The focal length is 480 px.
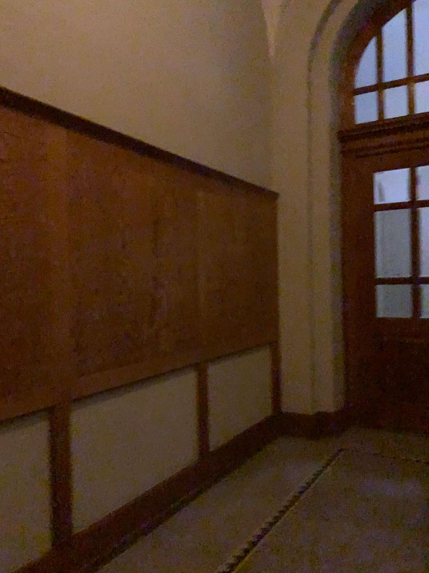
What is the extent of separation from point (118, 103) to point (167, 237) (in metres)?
0.85

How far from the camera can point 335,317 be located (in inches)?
183

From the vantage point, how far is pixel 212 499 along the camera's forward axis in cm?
312

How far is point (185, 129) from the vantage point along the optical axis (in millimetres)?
3332

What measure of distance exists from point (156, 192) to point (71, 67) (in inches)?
33.5

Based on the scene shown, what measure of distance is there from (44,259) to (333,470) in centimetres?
264

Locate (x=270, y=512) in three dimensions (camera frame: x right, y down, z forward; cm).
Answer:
(35, 143, 293)

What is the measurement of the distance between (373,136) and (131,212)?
9.37 ft

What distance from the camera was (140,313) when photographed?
2.81 m

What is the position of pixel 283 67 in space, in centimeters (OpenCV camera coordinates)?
(65, -197, 440)

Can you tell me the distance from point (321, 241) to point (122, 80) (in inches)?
94.9

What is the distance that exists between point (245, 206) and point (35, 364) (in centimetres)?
245

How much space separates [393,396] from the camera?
174 inches

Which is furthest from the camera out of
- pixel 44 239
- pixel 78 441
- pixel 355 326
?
pixel 355 326

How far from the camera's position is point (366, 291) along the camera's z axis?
4.58 meters

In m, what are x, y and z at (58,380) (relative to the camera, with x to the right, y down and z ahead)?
(-0.73, 0.47, 2.25)

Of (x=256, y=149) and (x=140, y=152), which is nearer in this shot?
(x=140, y=152)

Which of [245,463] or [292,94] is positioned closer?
[245,463]

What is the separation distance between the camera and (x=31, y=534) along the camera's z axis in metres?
2.13

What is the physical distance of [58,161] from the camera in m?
2.26

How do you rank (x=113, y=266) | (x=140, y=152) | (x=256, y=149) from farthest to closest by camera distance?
(x=256, y=149)
(x=140, y=152)
(x=113, y=266)

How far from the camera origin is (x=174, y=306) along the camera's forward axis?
123 inches

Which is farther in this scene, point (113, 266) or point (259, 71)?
point (259, 71)
